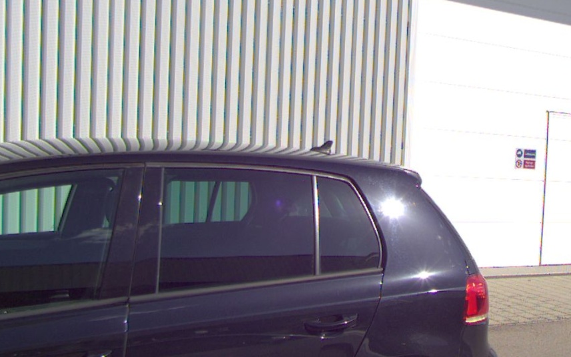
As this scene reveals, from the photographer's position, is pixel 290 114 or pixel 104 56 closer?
pixel 104 56

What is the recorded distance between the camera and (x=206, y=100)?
6921 mm

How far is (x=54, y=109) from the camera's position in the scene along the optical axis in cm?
635

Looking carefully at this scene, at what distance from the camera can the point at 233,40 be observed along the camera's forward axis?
7031mm

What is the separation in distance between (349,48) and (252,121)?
1467 mm

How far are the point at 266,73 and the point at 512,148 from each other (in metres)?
4.36

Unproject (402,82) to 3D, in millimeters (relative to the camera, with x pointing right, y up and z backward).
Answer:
(1429, 1110, -7884)

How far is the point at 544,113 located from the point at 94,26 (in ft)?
21.5

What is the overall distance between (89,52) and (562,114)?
698cm

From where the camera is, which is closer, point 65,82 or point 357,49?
point 65,82

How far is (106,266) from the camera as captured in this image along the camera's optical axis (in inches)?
82.3

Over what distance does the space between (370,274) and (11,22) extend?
16.0 ft

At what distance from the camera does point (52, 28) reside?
6.35 meters

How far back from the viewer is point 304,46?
7368 millimetres

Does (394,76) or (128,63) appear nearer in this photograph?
(128,63)

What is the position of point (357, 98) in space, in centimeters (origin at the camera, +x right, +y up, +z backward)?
(85, 90, -767)

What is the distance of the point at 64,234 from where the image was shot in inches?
136

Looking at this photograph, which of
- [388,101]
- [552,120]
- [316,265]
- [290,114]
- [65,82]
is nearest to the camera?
[316,265]

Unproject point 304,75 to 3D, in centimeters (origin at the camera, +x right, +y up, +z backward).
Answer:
(22, 109, -733)

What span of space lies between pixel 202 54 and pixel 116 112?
1.04m

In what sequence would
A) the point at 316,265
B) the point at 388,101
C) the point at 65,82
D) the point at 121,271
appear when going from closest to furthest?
1. the point at 121,271
2. the point at 316,265
3. the point at 65,82
4. the point at 388,101

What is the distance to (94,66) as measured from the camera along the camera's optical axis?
6.46 m

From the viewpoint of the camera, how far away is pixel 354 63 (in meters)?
7.57
